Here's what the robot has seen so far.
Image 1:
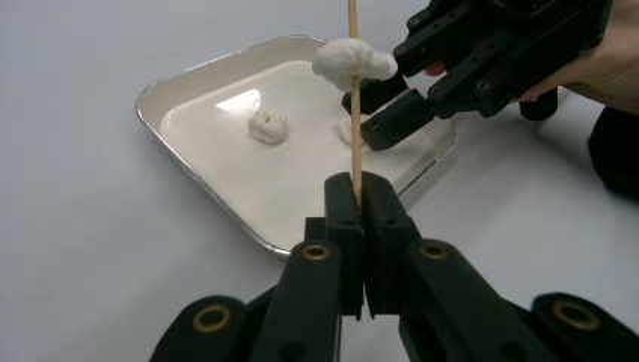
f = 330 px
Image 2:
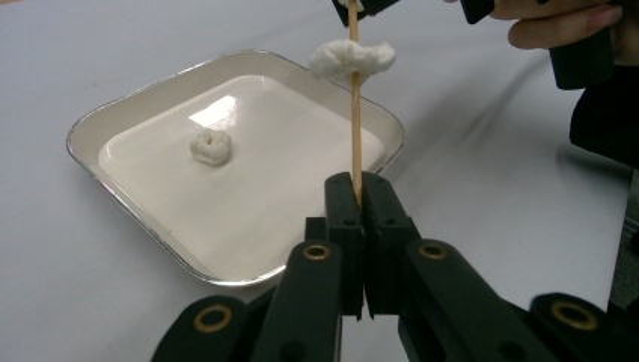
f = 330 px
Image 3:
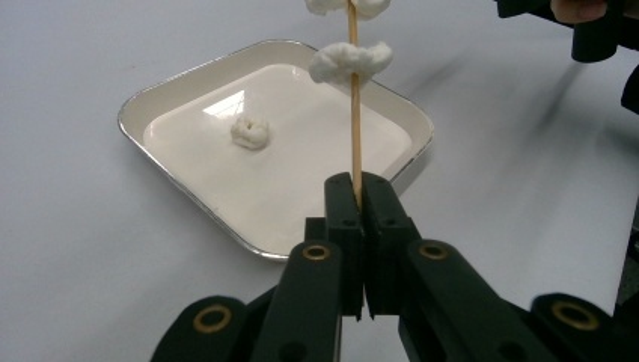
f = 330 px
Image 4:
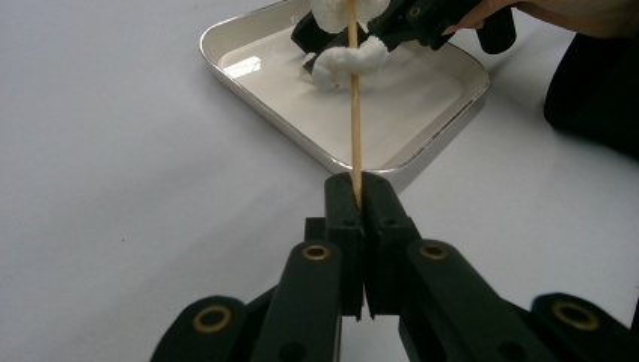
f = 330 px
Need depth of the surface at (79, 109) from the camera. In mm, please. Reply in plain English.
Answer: Relative to the camera, the surface at (79, 109) sits at a depth of 175 millimetres.
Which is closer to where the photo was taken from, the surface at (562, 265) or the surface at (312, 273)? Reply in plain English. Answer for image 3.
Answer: Between the surface at (562, 265) and the surface at (312, 273), the lens is nearest to the surface at (312, 273).
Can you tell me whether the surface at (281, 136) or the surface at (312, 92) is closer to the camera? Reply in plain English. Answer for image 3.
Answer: Of the surface at (281, 136) and the surface at (312, 92), the shallower in depth is the surface at (281, 136).
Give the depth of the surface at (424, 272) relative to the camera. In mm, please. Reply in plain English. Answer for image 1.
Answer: Along the camera's viewing axis, the surface at (424, 272) is 61 millimetres out.
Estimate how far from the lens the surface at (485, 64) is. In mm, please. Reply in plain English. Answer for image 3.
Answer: The camera sees the surface at (485, 64) at a depth of 312 millimetres.
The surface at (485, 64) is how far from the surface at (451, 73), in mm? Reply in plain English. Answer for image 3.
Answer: A straight line from the surface at (451, 73) to the surface at (485, 64) would be 47 millimetres long.
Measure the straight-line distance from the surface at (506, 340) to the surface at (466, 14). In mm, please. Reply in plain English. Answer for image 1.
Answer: The Euclidean distance from the surface at (506, 340) to the surface at (466, 14) measures 188 millimetres.
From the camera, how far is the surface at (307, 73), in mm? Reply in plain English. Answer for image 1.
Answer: The distance between the camera and the surface at (307, 73) comes out to 250 millimetres.
